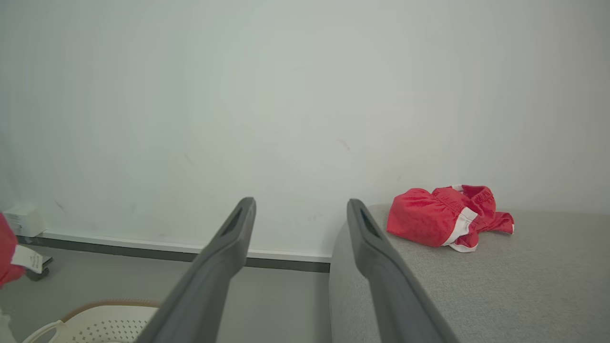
Question: Is the point at (247, 222) in front of the point at (250, 174), as seen from the camera?
A. No
B. Yes
Answer: B. Yes

Question: I need to know which is nearer the camera, the point at (498, 102) or the point at (349, 319).
A. the point at (349, 319)
B. the point at (498, 102)
Answer: A. the point at (349, 319)

Question: please estimate depth for the point at (69, 296)
A. 11.2 inches
B. 24.4 inches
Answer: B. 24.4 inches

Question: Find which of the point at (137, 304) and the point at (343, 168) lies farther from the camera.
A. the point at (343, 168)
B. the point at (137, 304)
Answer: A. the point at (343, 168)

